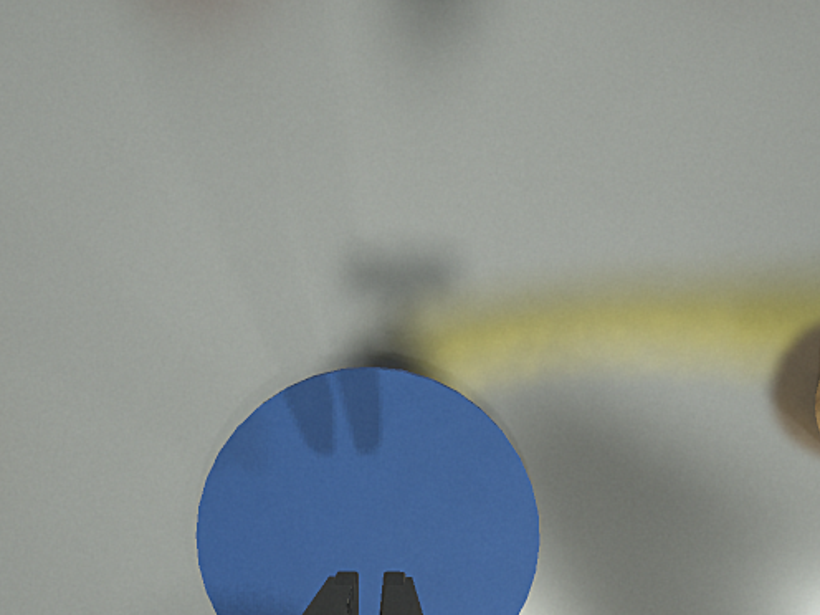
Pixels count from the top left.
> Work out how much the end effector should move sideways and vertically to point at the coaster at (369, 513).
left: 0.3 centimeters / up: 1.0 centimeters
> what in-plane offset gets the end effector aligned with the surface at (124, 288) in the wrist cam view
left: 7.4 centimeters / up: 7.6 centimeters
> How far from the tips of my gripper is the surface at (22, 298)?
13.1 centimeters
> If I'm the end effector, what's the offset to the surface at (524, 174) from my fingertips?
right: 4.3 centimeters / up: 10.9 centimeters / forward: 3.3 centimeters
> The coaster: still ahead of the fingertips after they advance 1 centimeter in the direction they face?
yes
> Along the line the hand is pointing, how far ahead of the fingertips does the surface at (124, 288) lie?
3.1 centimeters
